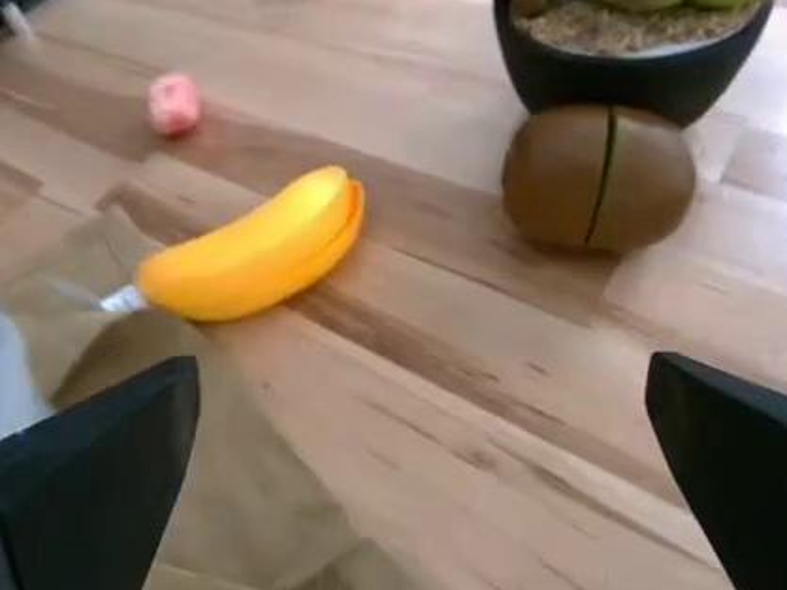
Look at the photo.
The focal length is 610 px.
The dark pot at [673, 85] and the banana at [221, 276]: distance?
Answer:
Approximately 17.3 centimetres.
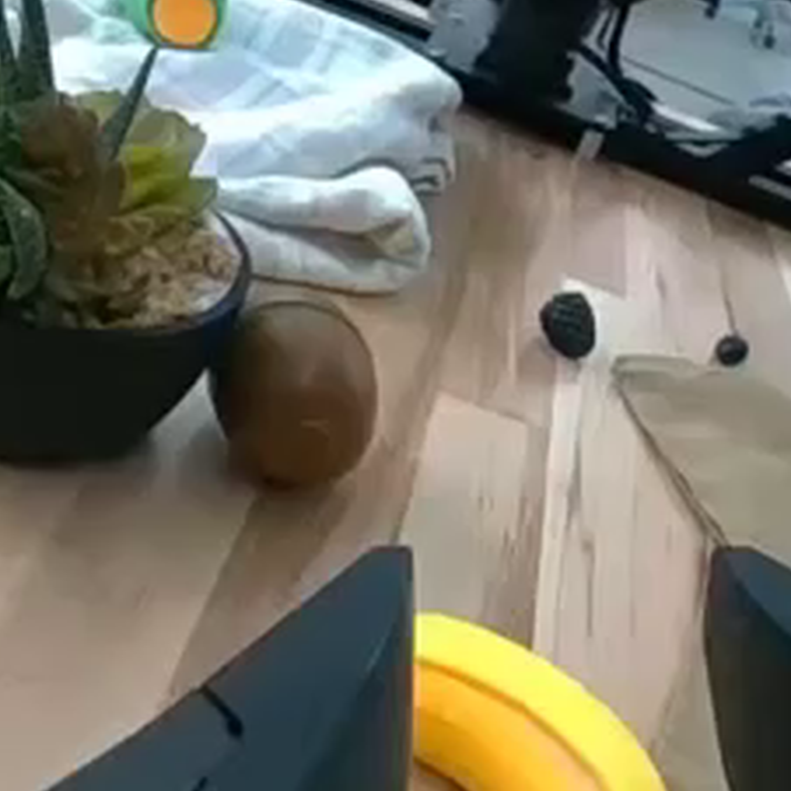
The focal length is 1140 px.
The banana at [519, 736] and the brown kiwi at [295, 379]: distance?
Answer:
Approximately 11.8 centimetres.
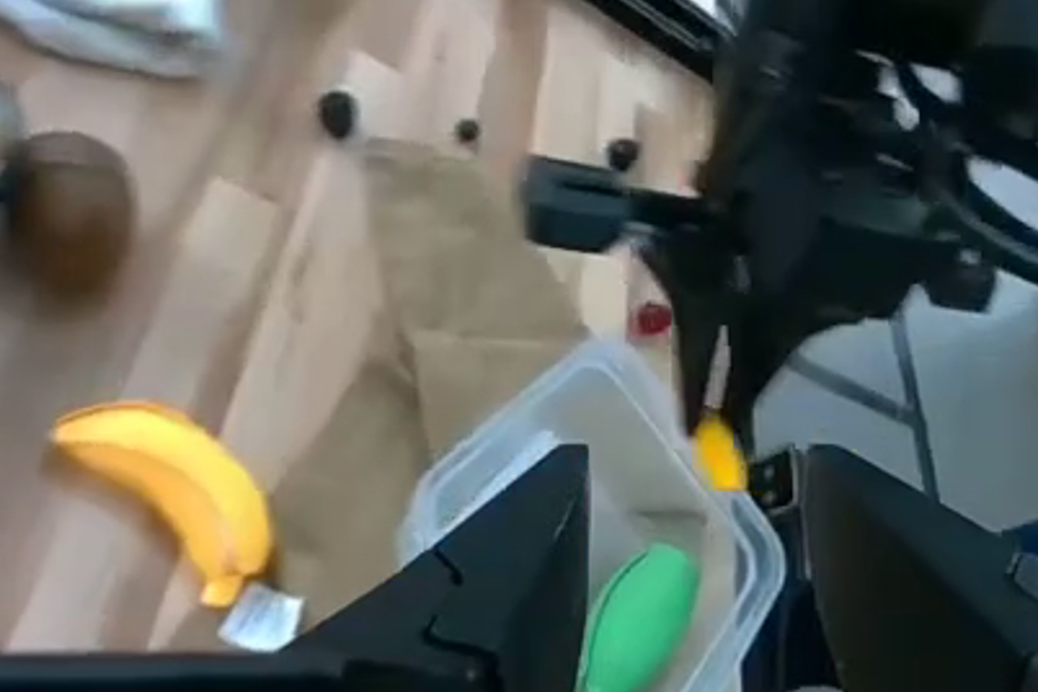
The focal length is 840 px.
The brown kiwi at [71, 205] and the brown paper bag at [478, 326]: distance?
Answer:
Approximately 21.4 centimetres.
